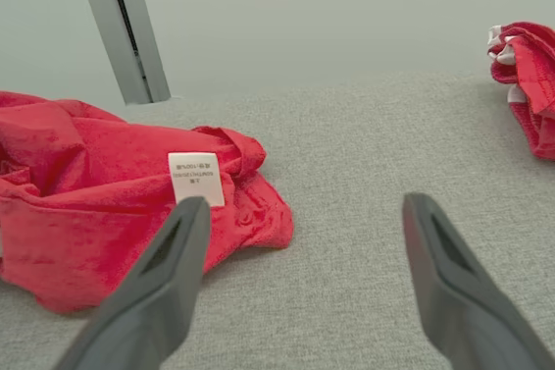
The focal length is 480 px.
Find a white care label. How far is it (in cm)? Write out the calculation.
Position in the image: (194, 166)
Edges: (172, 182), (220, 177)
Span in the image = sqrt((220 - 172)**2 + (182 - 177)**2) = 48 px
Actual span ~ 2.5 cm
Depth = focal length * actual span / span in the image = 480 * 2.5 / 48 = 25.0 cm
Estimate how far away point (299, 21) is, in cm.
73.6
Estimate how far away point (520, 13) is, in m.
0.744
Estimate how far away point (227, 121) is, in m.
0.409
